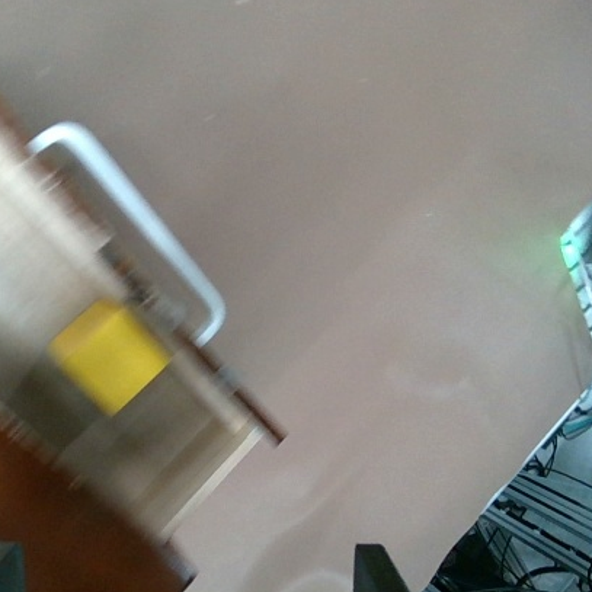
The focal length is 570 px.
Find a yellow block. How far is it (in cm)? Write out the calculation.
Position in the image: (105, 349)
Edges: (76, 319), (142, 389)
Span in the image = sqrt((142 - 76)^2 + (389 - 319)^2) = 96 px
True span: about 6.5 cm
Distance = focal length * true span / span in the image = 570 * 6.5 / 96 = 38.6 cm
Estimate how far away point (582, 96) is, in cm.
70.7
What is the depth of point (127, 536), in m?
0.338
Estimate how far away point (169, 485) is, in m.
0.422
